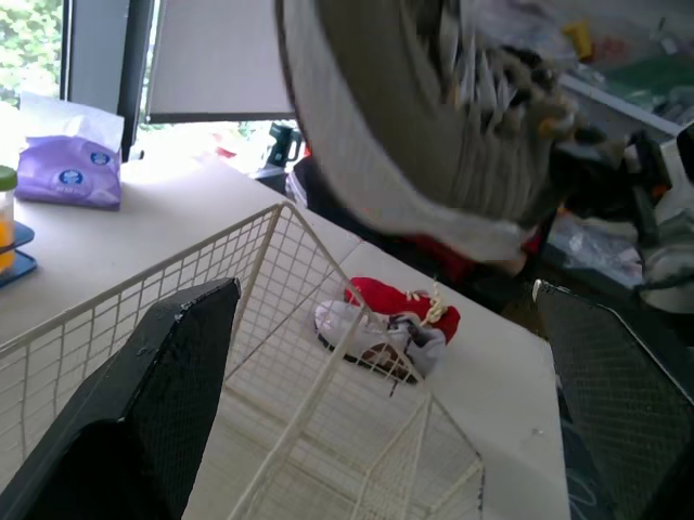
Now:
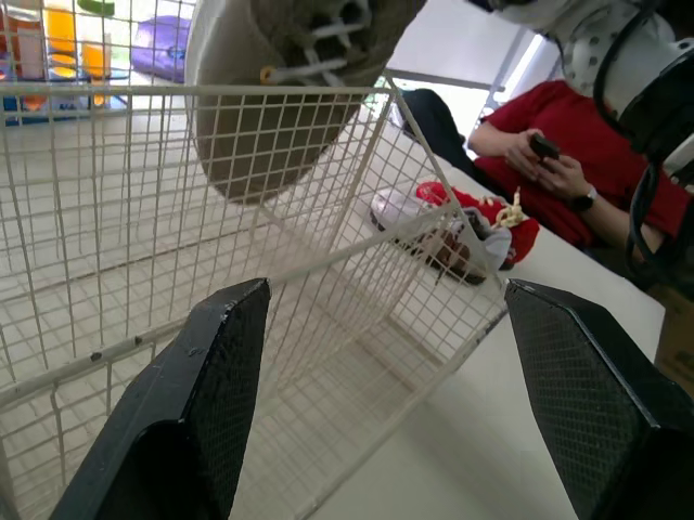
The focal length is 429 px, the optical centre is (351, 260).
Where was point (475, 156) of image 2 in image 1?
hidden
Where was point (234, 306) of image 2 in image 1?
on the gripper
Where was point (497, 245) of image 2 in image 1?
[435, 349]
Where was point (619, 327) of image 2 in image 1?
on the gripper
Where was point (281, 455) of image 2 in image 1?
out of view
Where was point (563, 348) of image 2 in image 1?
on the gripper
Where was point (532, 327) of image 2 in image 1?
on the gripper
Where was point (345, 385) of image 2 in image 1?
out of view
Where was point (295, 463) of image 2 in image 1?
out of view
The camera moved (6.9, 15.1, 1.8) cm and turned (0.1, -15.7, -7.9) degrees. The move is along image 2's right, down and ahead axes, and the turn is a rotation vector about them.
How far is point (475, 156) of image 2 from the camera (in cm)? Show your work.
Same point in image 1: hidden, so can't triangulate
Depth by eye ≈ 106.8 cm
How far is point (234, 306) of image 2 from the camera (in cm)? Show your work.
Same point in image 1: it moves with the camera, so can't triangulate
Depth by eye ≈ 7.8 cm
